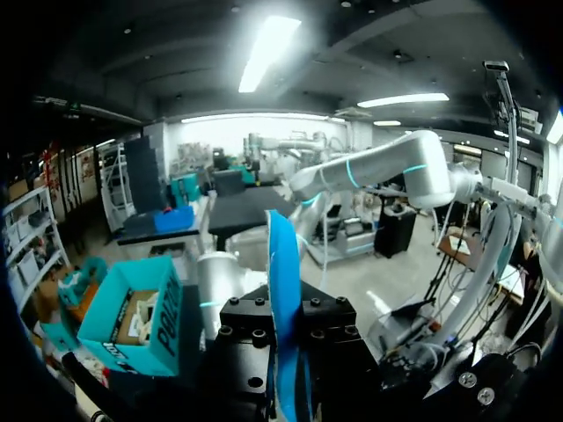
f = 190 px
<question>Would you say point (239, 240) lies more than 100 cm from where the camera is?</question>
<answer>Yes.</answer>
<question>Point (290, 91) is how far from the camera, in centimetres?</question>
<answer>532.1 cm.</answer>
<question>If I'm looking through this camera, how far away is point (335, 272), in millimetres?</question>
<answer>1891 mm.</answer>
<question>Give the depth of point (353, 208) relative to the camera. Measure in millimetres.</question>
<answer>2203 mm.</answer>
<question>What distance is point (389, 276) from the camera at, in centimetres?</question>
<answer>173.9 cm.</answer>
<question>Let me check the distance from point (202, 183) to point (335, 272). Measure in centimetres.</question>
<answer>565.5 cm.</answer>
